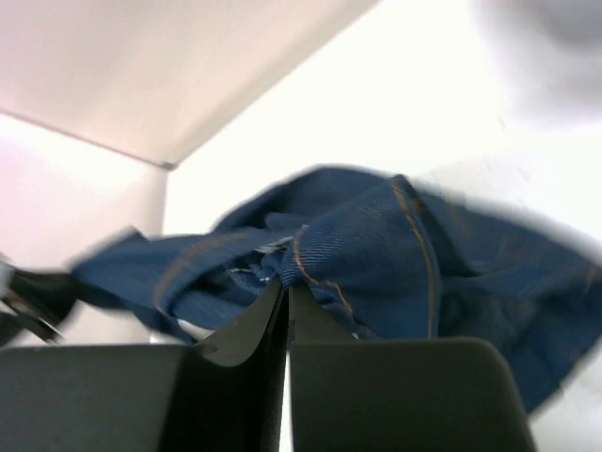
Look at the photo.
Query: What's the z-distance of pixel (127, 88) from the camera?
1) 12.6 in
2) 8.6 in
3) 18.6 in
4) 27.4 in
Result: 4)
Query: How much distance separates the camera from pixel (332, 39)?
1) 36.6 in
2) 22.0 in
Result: 2)
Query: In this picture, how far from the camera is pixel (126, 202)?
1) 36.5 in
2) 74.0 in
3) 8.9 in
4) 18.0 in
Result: 1)
